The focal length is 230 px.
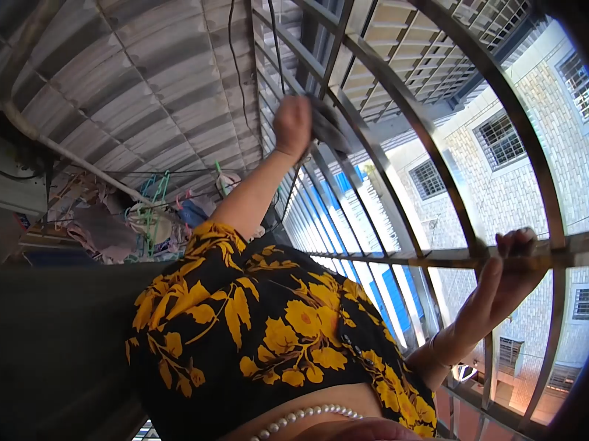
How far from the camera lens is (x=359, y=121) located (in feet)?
1.069

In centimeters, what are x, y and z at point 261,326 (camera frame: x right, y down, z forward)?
(-2.6, 8.9, 17.4)

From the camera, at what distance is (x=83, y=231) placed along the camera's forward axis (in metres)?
0.905

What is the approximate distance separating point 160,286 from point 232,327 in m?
0.072

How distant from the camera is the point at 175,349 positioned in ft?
0.408

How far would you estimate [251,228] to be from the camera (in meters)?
0.392

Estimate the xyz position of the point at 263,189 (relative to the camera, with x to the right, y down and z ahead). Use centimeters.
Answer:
(-5.3, -5.4, 38.6)

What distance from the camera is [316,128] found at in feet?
1.286

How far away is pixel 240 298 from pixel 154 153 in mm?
867

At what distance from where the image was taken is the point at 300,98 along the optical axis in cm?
35.0

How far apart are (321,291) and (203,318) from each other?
165mm

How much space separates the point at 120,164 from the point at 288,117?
0.757m

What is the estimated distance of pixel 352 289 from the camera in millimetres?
407

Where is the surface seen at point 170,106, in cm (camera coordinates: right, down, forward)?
(-39.1, -37.1, 58.5)

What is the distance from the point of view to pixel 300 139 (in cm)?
38.3

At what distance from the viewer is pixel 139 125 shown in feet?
1.942
